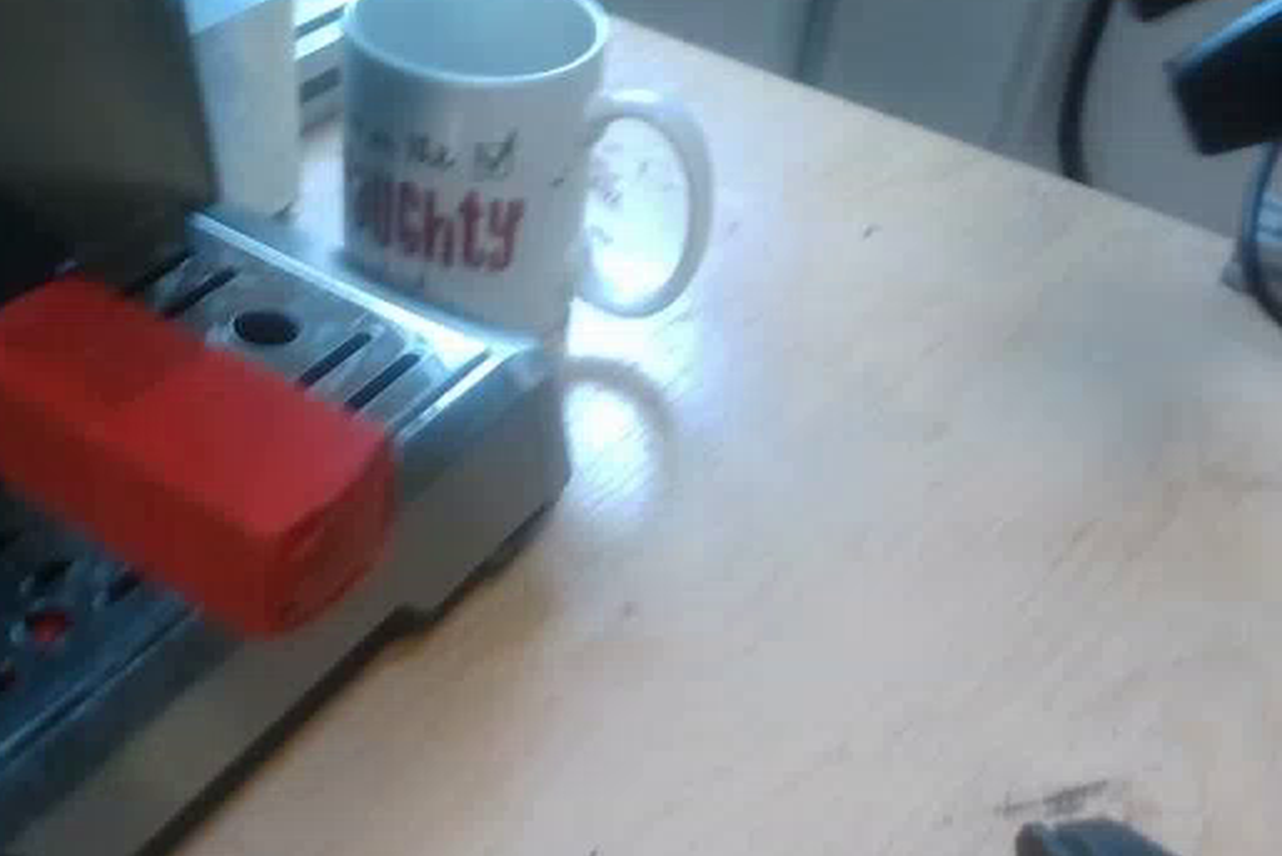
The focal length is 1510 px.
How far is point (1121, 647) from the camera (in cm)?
40.8
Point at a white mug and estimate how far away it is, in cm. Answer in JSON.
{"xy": [480, 111], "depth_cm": 40.1}
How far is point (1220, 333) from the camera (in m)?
0.523
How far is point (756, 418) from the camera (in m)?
0.469
